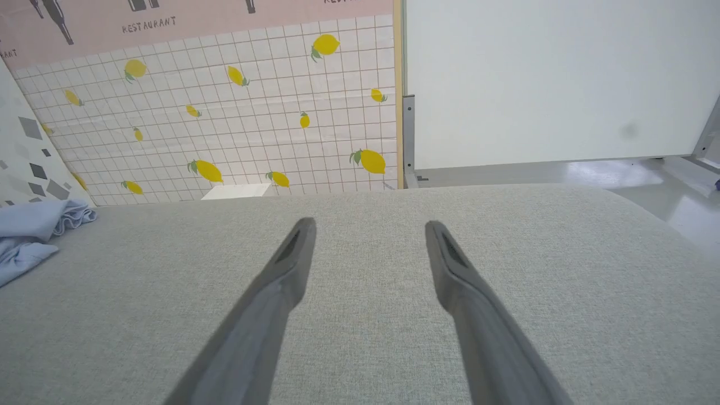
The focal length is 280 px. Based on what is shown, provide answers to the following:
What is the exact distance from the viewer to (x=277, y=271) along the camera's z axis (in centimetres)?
8.1

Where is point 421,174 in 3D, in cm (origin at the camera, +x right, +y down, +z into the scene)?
(24.8, -10.5, 113.0)

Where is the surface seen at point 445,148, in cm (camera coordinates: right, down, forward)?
(32.8, -20.0, 106.4)

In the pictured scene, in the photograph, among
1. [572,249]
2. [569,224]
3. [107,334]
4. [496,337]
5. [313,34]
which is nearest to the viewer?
[496,337]

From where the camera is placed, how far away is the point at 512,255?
0.292 meters

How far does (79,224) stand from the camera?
1.386 ft

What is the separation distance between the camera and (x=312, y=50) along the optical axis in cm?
76.4

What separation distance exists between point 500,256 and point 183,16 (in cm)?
95.5

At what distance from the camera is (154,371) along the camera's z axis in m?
0.203

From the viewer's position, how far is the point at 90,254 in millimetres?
340

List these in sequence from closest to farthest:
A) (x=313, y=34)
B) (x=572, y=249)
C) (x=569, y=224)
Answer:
(x=572, y=249) < (x=569, y=224) < (x=313, y=34)

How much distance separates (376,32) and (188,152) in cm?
73.5

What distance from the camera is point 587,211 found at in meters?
0.357

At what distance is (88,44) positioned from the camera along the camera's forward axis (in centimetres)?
77.8

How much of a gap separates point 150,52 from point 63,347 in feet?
2.854

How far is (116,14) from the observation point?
734 mm

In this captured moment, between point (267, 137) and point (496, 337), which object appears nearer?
point (496, 337)

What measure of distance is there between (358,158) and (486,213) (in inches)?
23.93

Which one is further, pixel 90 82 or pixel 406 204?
pixel 90 82

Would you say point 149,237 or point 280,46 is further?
point 280,46

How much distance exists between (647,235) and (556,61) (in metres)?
0.823

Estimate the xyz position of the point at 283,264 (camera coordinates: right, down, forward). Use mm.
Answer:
(-23, 19, 84)

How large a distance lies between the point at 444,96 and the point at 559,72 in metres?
0.381
